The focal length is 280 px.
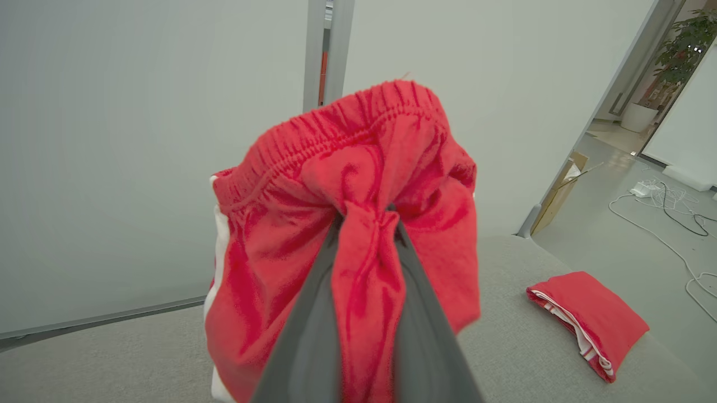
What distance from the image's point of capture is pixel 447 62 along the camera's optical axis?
628 mm

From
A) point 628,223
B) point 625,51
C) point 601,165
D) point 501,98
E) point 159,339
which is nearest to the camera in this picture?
point 159,339

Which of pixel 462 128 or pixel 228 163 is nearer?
pixel 228 163

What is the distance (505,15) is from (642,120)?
4.290 m

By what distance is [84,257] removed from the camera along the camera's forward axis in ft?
1.816

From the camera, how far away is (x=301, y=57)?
1.662 feet

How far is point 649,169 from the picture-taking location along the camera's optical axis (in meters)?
2.466

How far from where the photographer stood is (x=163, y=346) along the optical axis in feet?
1.136

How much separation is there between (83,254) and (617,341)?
40.79 inches

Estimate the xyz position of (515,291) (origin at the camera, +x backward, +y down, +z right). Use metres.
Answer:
(-0.521, 0.194, 0.304)

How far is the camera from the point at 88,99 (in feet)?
1.367

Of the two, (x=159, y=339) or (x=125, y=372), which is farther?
(x=159, y=339)

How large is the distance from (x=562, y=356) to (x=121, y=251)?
869mm

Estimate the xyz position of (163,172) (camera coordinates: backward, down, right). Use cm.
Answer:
(-52.5, -3.8, -38.1)

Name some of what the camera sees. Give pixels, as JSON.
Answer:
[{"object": "ribbed elastic waistband", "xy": [335, 120]}]

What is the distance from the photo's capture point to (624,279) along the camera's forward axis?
1.206 meters

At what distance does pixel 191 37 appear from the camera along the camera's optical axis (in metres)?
0.427

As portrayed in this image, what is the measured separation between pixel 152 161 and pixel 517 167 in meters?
1.061
